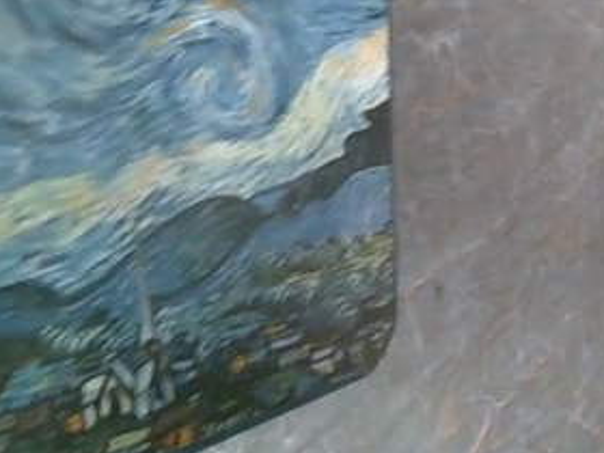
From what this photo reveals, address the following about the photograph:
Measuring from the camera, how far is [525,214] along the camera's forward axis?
40.6 centimetres

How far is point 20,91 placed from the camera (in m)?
0.133

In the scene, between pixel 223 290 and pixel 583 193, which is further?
pixel 583 193

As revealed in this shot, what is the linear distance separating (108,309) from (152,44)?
1.77 inches

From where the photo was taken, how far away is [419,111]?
33.5 centimetres

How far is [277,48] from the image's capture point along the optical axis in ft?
0.558

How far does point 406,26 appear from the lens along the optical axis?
32.5 centimetres

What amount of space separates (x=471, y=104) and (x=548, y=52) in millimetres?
79

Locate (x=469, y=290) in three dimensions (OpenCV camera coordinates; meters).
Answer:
(0.074, 0.028, 0.370)

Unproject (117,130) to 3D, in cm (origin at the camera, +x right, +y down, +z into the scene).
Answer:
(-3.0, -1.6, 14.5)

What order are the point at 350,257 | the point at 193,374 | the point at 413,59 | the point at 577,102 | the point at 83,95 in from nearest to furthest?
the point at 83,95 < the point at 193,374 < the point at 350,257 < the point at 413,59 < the point at 577,102

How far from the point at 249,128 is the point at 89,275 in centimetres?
4.2

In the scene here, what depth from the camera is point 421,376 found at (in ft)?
1.141

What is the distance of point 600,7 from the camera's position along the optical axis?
457mm

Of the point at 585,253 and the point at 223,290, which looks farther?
the point at 585,253

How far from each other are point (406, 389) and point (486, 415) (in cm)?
6.9

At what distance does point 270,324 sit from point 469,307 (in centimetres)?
21.3

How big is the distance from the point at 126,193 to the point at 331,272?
55mm

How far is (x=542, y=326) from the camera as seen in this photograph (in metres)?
0.425

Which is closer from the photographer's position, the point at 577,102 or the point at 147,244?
the point at 147,244

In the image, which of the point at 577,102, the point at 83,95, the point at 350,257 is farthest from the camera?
the point at 577,102

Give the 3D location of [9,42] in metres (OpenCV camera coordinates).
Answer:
(-0.042, -0.027, 0.131)

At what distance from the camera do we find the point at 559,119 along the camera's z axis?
42.6cm
